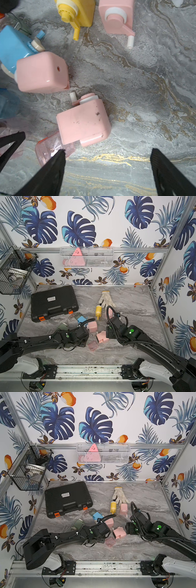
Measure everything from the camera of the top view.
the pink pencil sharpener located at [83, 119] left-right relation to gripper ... Left
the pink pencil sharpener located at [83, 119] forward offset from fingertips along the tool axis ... 8.4 centimetres
